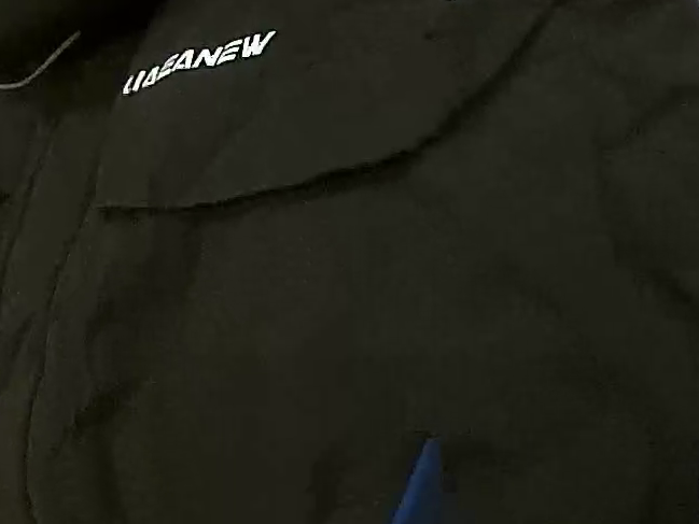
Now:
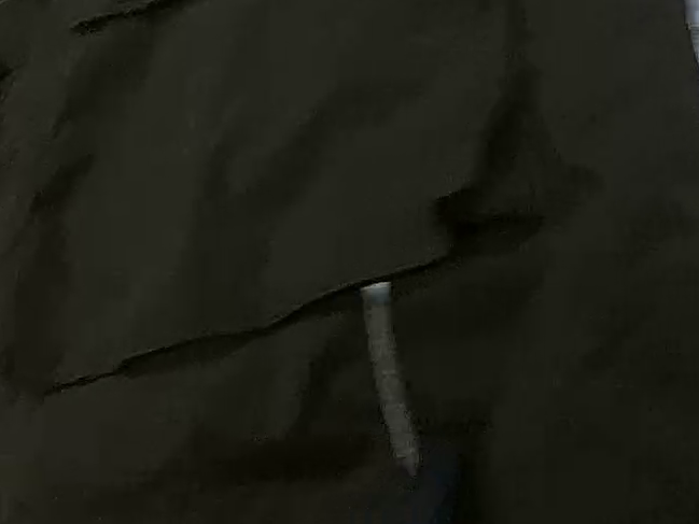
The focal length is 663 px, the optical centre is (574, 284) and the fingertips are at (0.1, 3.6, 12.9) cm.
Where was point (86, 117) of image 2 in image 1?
[123, 327]
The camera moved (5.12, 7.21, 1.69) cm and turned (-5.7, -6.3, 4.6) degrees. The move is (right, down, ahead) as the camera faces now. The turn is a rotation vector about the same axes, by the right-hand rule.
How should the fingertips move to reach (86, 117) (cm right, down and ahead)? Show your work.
Match in image 1: (123, 327)
Lens distortion: too large to triangulate
Depth ≈ 19.6 cm
Right of the camera ≈ -18.6 cm
Down from the camera ≈ -6.4 cm
Offset = (right, down, depth) - fingertips = (-18.6, -6.4, 19.6) - (0.1, 3.6, 12.9) = (-18.7, -10.0, 6.7) cm
Is that point where the fingertips would close? no
